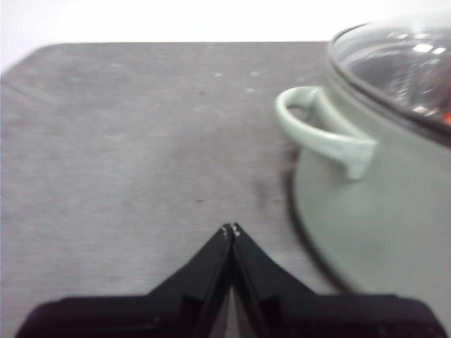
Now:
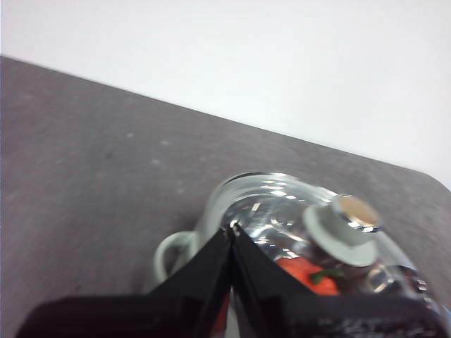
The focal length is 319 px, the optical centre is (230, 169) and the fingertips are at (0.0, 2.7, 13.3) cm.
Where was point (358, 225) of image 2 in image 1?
out of view
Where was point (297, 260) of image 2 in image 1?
out of view
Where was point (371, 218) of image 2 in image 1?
out of view
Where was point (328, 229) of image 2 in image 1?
out of view
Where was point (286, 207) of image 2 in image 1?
[435, 65]
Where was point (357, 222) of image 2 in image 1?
out of view
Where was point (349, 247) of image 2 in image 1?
out of view
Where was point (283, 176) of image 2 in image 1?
[414, 23]
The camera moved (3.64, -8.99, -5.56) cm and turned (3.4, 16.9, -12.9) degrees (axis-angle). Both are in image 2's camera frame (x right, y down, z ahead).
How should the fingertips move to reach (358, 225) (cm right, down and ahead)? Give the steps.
In image 1: out of view, so can't triangulate
Depth ≈ 26.2 cm
Right of the camera = (x − centre x) × depth / focal length = (358 − 230) × 26.2 / 319 = 10.5 cm
Down from the camera = (y − centre y) × depth / focal length = (225 − 169) × 26.2 / 319 = 4.6 cm
From the fingertips = (right, down, depth) − fingertips = (10.5, 4.6, 26.2) − (0.0, 2.7, 13.3) = (10.5, 1.9, 12.9) cm
Would closing now pinch that exact spot? no
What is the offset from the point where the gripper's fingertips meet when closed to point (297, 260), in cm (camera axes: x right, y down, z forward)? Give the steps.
In image 1: out of view, so can't triangulate
Depth ≈ 31.0 cm
Right of the camera = (x − centre x) × depth / focal length = (297 − 230) × 31.0 / 319 = 6.5 cm
Down from the camera = (y − centre y) × depth / focal length = (260 − 169) × 31.0 / 319 = 8.8 cm
From the fingertips = (right, down, depth) − fingertips = (6.5, 8.8, 31.0) − (0.0, 2.7, 13.3) = (6.5, 6.1, 17.7) cm
Would closing now pinch that exact spot? no
